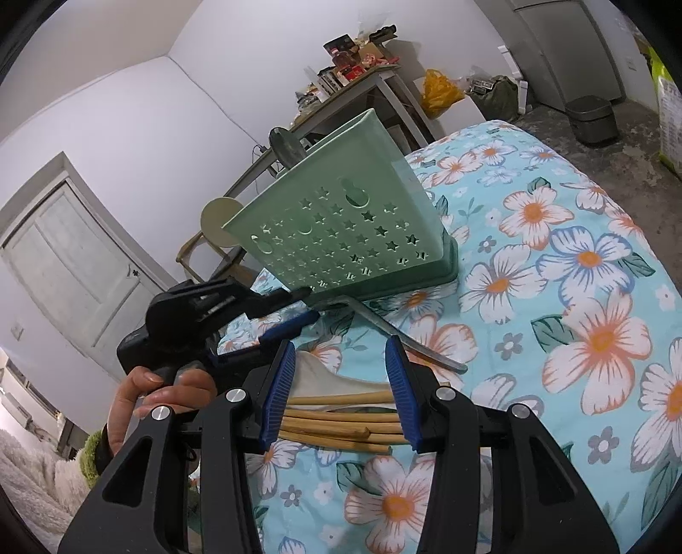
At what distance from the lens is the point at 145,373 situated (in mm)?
151

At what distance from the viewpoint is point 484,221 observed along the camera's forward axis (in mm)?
204

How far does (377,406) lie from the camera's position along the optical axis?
0.160 metres

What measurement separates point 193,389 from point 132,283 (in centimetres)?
197.0

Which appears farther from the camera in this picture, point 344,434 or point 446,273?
point 446,273

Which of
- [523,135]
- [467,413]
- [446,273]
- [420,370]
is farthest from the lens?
[523,135]

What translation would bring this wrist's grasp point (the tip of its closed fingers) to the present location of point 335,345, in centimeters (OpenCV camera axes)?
(-0.3, 1.9, 9.6)

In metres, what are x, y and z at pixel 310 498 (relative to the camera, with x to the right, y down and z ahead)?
(-0.018, 0.146, 0.131)

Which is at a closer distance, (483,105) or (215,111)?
(483,105)

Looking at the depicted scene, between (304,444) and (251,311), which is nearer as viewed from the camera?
(304,444)

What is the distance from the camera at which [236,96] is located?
6.661 ft

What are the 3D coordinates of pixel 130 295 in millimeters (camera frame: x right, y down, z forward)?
(-1520, 102, 1492)

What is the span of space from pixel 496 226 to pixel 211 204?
0.285 meters

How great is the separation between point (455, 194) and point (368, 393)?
0.217 meters

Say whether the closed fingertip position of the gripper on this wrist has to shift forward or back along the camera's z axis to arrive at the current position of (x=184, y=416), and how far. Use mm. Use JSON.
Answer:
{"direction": "back", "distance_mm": 61}

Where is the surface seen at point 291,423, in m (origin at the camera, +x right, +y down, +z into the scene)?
(-0.036, 0.113, 0.187)

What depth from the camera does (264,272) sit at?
0.516m

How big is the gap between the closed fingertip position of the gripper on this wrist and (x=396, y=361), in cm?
3.5

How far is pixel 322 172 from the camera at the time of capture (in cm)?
16.9

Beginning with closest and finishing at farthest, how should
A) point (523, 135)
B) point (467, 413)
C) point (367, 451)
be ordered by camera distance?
1. point (467, 413)
2. point (367, 451)
3. point (523, 135)

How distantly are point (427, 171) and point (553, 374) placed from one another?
0.297 metres

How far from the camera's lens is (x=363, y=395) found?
168mm

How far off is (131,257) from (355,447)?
2106mm

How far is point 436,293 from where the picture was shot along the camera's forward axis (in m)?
0.197

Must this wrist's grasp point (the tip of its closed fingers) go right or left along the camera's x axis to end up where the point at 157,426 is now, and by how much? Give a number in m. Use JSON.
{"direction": "left", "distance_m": 0.056}

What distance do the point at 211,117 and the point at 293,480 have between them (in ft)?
9.595

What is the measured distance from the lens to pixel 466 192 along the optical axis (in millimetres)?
241
